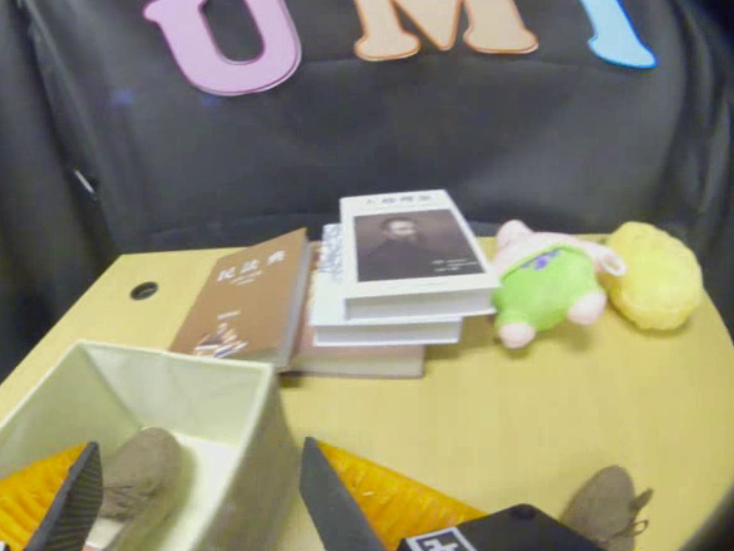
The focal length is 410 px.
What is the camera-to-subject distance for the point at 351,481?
0.116m

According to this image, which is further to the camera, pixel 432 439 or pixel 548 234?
pixel 548 234

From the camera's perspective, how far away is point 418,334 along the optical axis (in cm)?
44.7

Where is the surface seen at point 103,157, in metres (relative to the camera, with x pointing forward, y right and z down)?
(0.789, -0.593, -0.338)

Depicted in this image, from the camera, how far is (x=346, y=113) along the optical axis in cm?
75.9

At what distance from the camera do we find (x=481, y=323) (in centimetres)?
52.6

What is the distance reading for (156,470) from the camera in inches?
11.60

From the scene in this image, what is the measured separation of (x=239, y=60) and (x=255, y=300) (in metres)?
0.580

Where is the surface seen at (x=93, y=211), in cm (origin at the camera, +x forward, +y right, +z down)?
(86.4, -67.6, -20.1)

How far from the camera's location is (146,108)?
0.757m

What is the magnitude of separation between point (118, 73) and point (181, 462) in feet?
2.979

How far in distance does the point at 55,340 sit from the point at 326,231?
1.692 ft

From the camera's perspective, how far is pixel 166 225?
941mm

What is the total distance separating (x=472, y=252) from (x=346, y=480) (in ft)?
1.329

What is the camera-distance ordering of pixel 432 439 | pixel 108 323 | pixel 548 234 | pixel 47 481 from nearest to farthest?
pixel 47 481, pixel 432 439, pixel 548 234, pixel 108 323

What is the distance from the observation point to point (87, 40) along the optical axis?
63.9 centimetres

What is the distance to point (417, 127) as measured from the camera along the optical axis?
75.8cm

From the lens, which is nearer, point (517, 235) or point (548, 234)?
point (548, 234)

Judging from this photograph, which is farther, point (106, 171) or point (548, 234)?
point (106, 171)

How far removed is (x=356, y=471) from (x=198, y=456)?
0.312m

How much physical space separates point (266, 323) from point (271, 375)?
0.611ft

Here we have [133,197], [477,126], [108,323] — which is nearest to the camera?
[108,323]

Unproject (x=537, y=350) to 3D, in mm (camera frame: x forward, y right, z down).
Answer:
(480, 222, 99)
